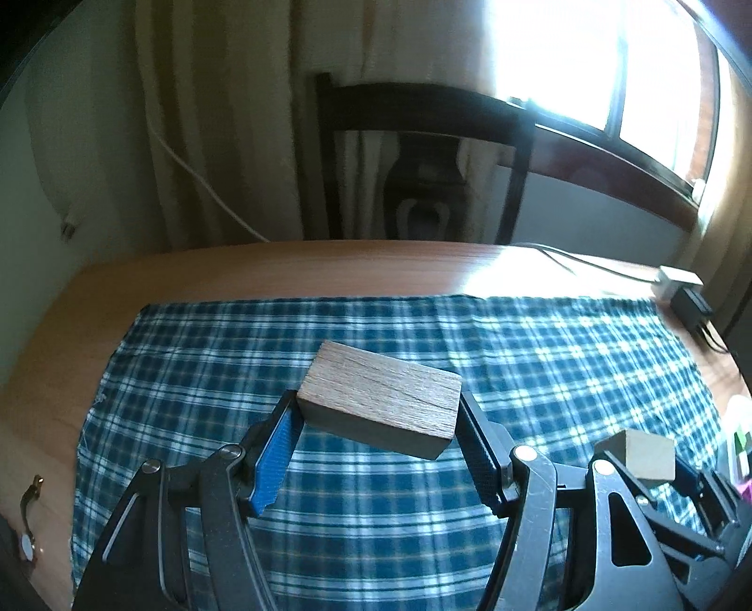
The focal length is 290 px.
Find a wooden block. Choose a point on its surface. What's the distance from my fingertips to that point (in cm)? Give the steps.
Where the fingertips would meet: pixel (375, 394), depth ≈ 13.1 cm
Wooden block: pixel (382, 402), depth ≈ 10.4 cm
Ahead = object depth − fingertip depth = 10.4 − 13.1 = -2.7 cm
Right of the fingertips ≈ 0.2 cm
Down from the fingertips ≈ -0.4 cm
Distance = √(ahead² + right² + down²) = √((-2.7)² + 0.2² + (-0.4)²) = 2.7 cm
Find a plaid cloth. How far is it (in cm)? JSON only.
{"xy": [364, 527], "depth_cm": 12.5}
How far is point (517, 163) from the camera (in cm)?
43.7
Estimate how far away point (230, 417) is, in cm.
16.7
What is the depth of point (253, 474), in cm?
6.7
